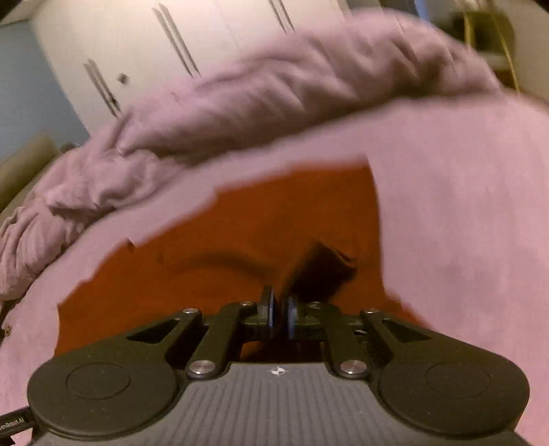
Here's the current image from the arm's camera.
How far is point (178, 347) from me, looking through this camera? (in cm) Just the number.

6.5

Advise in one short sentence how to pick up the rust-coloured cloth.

Pinch a raised fold of the cloth and lift it slowly so it doesn't drag the bedding along.

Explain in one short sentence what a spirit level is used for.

A spirit level is used to check whether a surface is perfectly horizontal or vertical.

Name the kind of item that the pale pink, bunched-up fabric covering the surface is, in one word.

Blanket

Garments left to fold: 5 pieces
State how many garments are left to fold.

5 pieces

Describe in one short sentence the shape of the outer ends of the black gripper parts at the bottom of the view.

They are rounded, like the ends of a wide oval.

How far off is the sweater @ (239, 234) from whoever took this picture? (in cm) Just the number.

25.0

